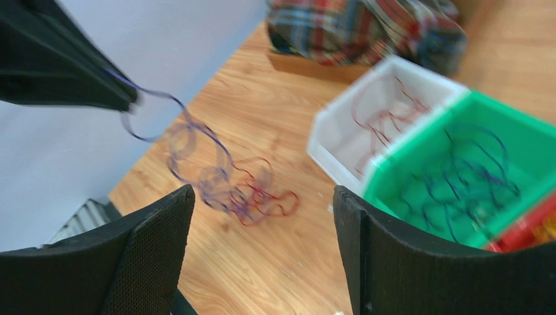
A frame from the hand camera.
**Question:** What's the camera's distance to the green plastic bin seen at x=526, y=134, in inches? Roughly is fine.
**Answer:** 11

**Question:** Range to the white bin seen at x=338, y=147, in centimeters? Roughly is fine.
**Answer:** 44

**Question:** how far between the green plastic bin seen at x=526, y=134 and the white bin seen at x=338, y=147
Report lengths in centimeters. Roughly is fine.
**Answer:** 22

